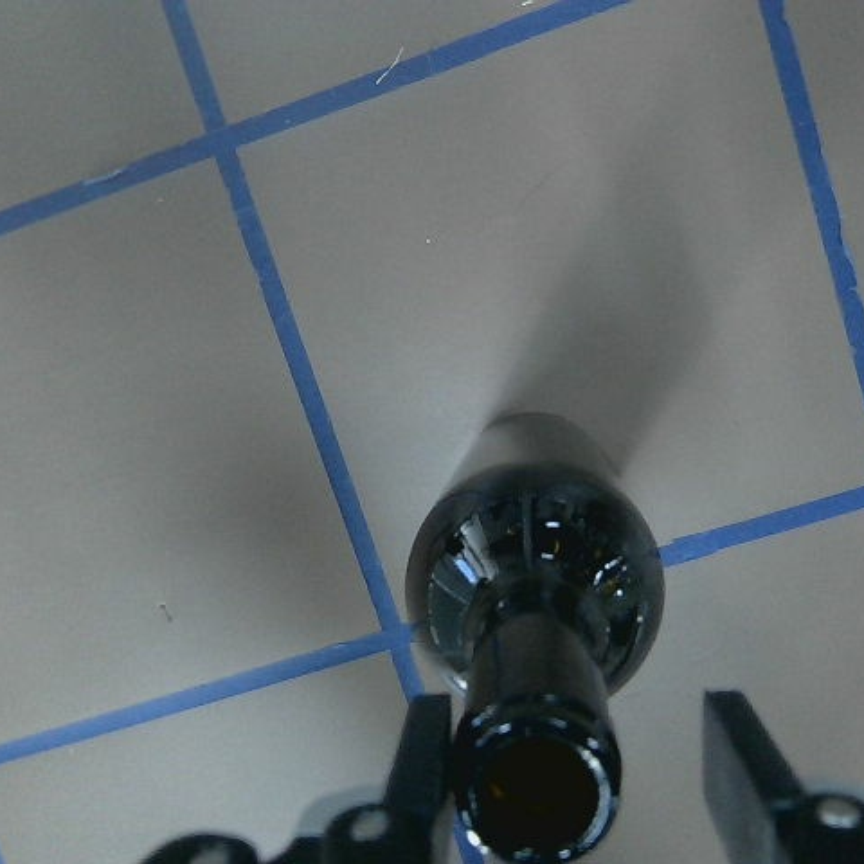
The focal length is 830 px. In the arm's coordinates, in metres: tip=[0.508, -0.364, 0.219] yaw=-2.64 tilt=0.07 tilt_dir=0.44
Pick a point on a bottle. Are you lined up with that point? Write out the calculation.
Bottle: at (533, 566)
Where the gripper would land: (578, 739)
Gap right in the image ≈ -0.012 m
Gap up in the image ≈ 0.020 m
Image right, in the arm's axes = (cos(yaw), sin(yaw)) = (cos(-2.64), sin(-2.64)) = (-0.877, -0.481)
Image up, in the arm's axes = (-sin(yaw), cos(yaw)) = (0.481, -0.877)
Move = gap right * image right + gap up * image up = -0.012 * (-0.877, -0.481) + 0.020 * (0.481, -0.877) = (0.020, -0.012) m
New position = tip + move = (0.508, -0.364) + (0.020, -0.012) = (0.528, -0.376) m
Distance to move = sqrt(0.020^2 + (-0.012)^2) = 0.023 m
Lined up (within 0.02 m)? 0.023 >= 0.02, so no
